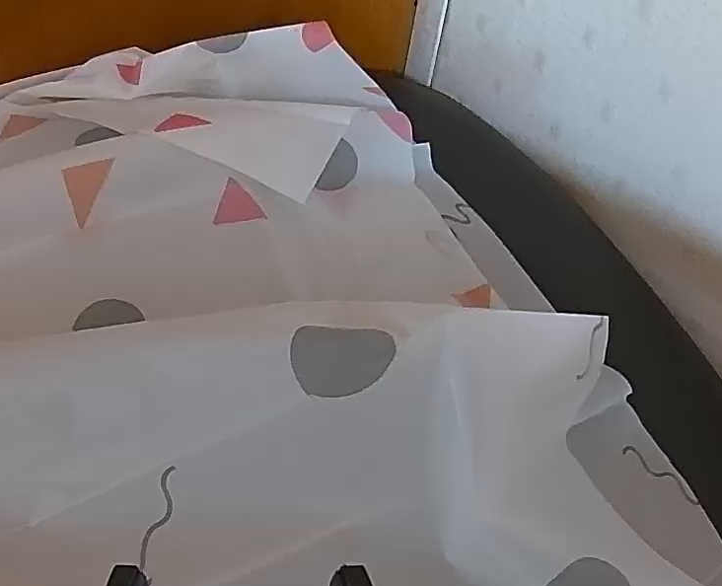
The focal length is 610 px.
Prompt: From the camera, how far is the point at (410,444)? [cm] Format: JSON
Response: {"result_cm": 18}

Prompt: What distance separates the patterned tablecloth at (153,403) from the camera? [cm] Format: JSON
Response: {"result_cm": 17}

Prompt: Say the depth of the point at (28,410). [cm] Format: JSON
Response: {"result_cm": 16}

Prompt: Please report the distance between the lens and the point at (197,234). [cm] Format: JSON
Response: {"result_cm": 26}

